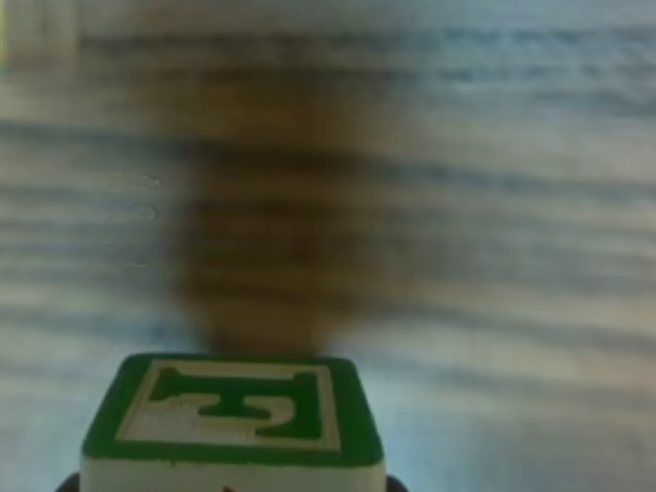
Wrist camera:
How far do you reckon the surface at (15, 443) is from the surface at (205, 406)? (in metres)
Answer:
Approximately 0.056 m
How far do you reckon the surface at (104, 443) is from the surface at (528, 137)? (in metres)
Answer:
Approximately 0.074 m
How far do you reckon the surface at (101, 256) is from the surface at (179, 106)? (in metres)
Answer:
Approximately 0.027 m
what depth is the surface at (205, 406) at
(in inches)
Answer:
Approximately 3.5 in
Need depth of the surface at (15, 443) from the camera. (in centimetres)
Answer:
Approximately 12.5 cm
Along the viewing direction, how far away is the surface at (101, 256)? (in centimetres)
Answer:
Approximately 11.7 cm
